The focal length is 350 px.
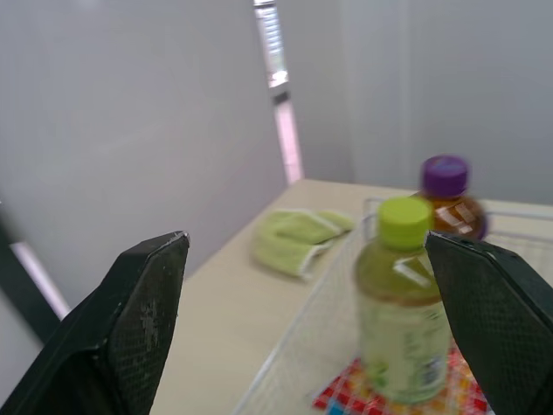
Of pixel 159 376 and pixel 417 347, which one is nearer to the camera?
pixel 159 376

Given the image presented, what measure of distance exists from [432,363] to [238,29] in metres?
0.81

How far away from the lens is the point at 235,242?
29.98 inches

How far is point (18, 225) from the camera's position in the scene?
54.2 centimetres

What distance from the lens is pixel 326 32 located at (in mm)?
840

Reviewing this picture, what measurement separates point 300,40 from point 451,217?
798 mm

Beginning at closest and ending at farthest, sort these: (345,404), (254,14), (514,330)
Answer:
(514,330)
(345,404)
(254,14)

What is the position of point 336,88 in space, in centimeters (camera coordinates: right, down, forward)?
(15.7, -30.9, 89.3)

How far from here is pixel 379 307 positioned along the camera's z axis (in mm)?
214

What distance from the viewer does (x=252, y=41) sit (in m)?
0.85

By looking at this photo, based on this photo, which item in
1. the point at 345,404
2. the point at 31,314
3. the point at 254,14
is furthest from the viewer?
the point at 254,14

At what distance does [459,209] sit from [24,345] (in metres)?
0.68

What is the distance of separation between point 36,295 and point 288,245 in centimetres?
43.0

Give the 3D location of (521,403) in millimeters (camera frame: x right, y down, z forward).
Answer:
(46, 37, 63)

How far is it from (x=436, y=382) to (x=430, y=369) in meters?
0.02

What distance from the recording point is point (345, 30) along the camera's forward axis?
0.81 m

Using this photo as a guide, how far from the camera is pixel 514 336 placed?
0.213 feet

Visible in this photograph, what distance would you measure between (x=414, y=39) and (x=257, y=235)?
751 millimetres

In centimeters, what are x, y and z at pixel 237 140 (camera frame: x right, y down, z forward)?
(-9.8, -16.8, 86.2)

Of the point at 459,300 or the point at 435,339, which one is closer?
the point at 459,300

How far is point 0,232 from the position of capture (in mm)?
518

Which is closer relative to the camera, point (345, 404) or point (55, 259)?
point (345, 404)

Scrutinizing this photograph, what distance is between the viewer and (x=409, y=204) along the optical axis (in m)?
0.20
